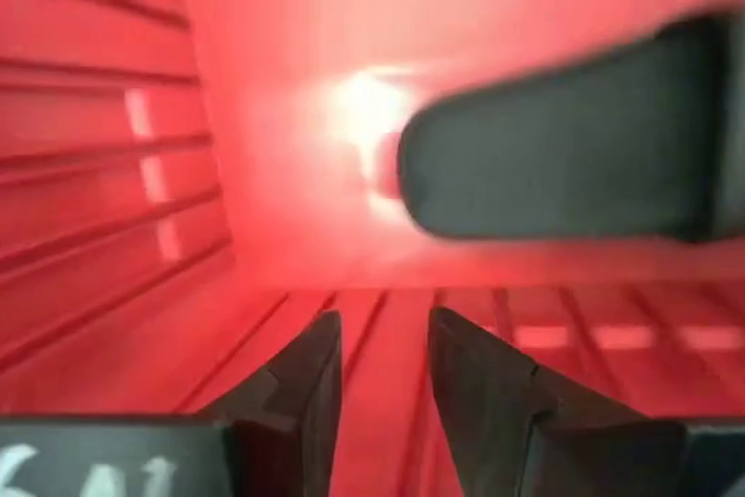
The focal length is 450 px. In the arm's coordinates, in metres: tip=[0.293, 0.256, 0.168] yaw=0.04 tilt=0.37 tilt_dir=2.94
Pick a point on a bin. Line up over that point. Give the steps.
Bin: at (153, 206)
Going straight down, the gripper lands at: (460, 228)
Gap right in the image ≈ -0.131 m
Gap up in the image ≈ 0.015 m
Image right, in the arm's axes = (cos(yaw), sin(yaw)) = (cos(0.04), sin(0.04)) = (0.999, 0.040)
Image up, in the arm's axes = (-sin(yaw), cos(yaw)) = (-0.040, 0.999)
Move = gap right * image right + gap up * image up = -0.131 * (0.999, 0.040) + 0.015 * (-0.040, 0.999) = (-0.131, 0.010) m
New position = tip + move = (0.293, 0.256) + (-0.131, 0.010) = (0.162, 0.266) m
Distance to move = sqrt((-0.131)^2 + 0.010^2) = 0.131 m
Already lined up (within 0.02 m)? 0.131 >= 0.02, so no
